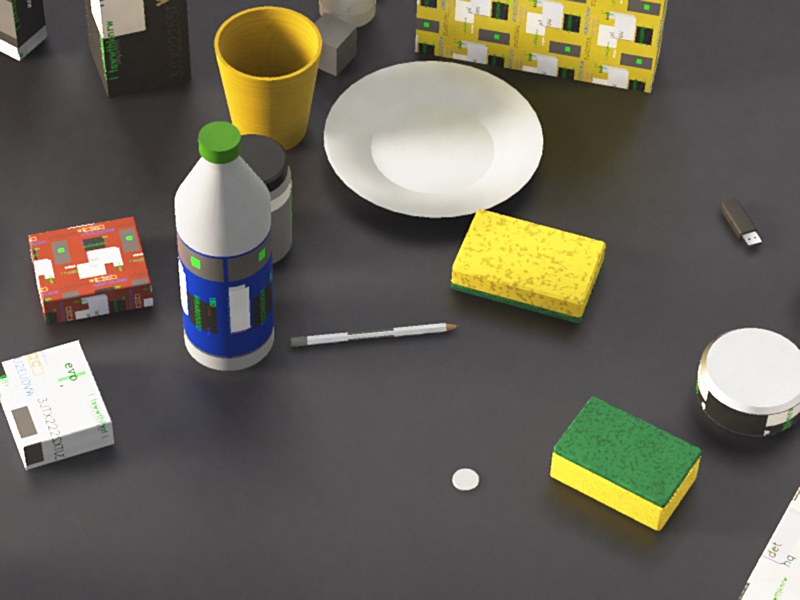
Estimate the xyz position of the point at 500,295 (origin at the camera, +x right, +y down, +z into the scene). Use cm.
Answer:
(8.0, -0.4, 181.9)

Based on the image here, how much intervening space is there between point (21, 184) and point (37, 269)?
0.407 ft

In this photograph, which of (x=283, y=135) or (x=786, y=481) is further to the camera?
(x=283, y=135)

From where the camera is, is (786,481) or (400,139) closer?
(786,481)

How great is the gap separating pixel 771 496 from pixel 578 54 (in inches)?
18.09

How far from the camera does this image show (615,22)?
1934mm

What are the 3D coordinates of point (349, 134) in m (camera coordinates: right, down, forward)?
(-0.042, -0.139, 1.928)

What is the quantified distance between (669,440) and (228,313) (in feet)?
1.122

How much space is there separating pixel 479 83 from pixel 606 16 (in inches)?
4.87

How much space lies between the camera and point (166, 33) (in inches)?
76.02

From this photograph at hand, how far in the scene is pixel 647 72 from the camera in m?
1.968

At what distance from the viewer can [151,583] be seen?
1.645 metres

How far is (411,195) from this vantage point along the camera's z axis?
1.889 meters

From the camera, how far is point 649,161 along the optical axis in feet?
6.340

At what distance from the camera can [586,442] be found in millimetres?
1693

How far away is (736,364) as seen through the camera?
174.6cm
